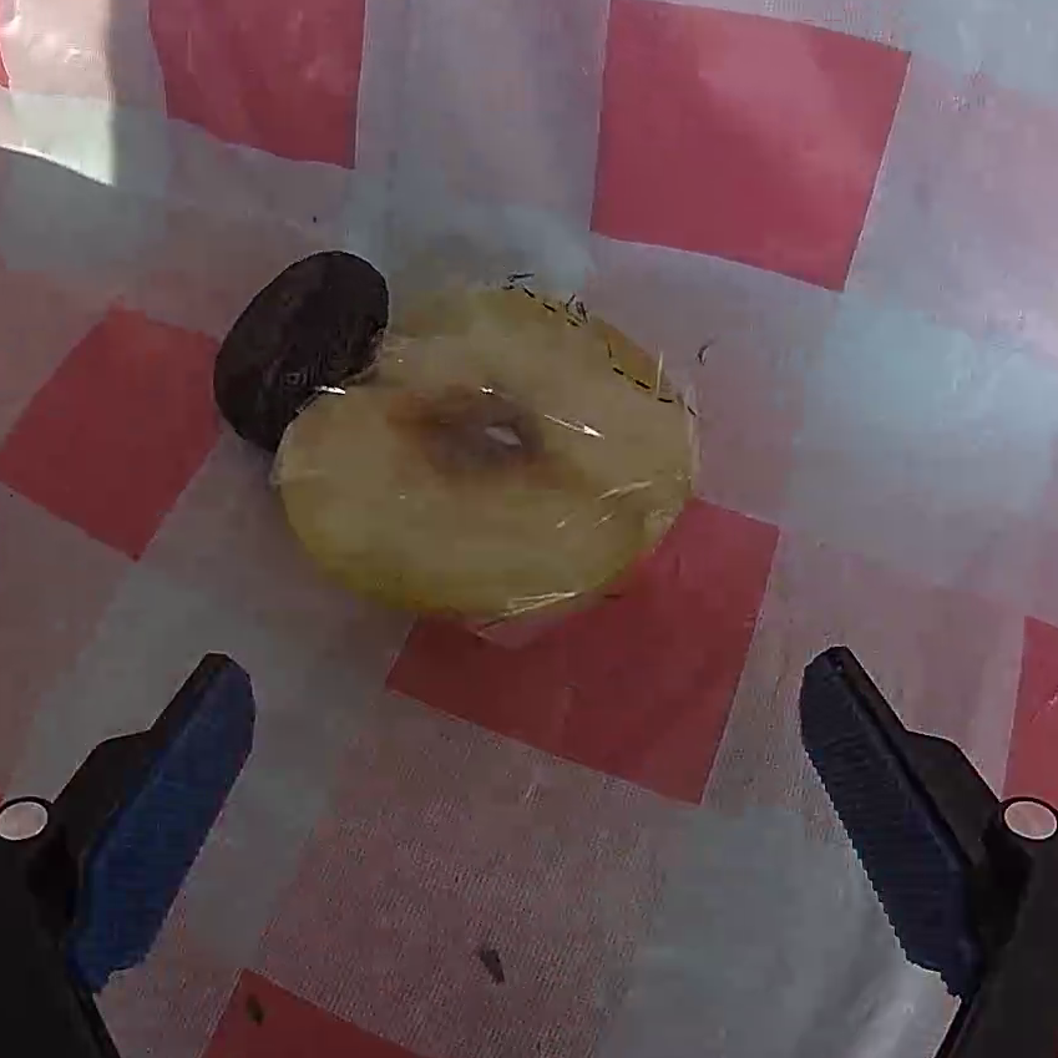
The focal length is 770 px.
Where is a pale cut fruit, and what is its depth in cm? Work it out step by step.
Position in the image: (514, 450)
Edges: (366, 593), (620, 333)
Span in pixels = √((620 − 366)² + (593 − 333)²) = 363 px
True span ≈ 5.9 cm
Depth = focal length × true span ÷ span in pixels = 770 × 5.9 ÷ 363 = 12.5 cm
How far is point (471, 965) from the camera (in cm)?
10.0
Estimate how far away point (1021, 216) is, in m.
0.122
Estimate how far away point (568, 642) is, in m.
0.130
